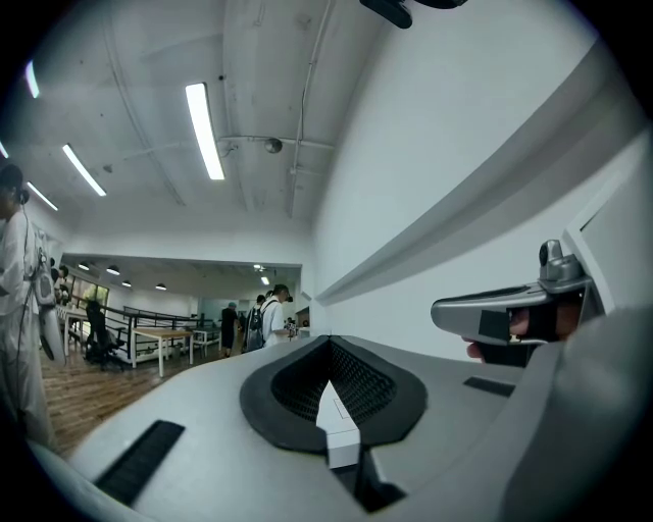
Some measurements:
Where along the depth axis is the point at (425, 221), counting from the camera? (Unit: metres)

0.5 metres.

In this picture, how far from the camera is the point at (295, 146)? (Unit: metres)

1.7 metres.

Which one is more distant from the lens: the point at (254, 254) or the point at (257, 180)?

The point at (254, 254).

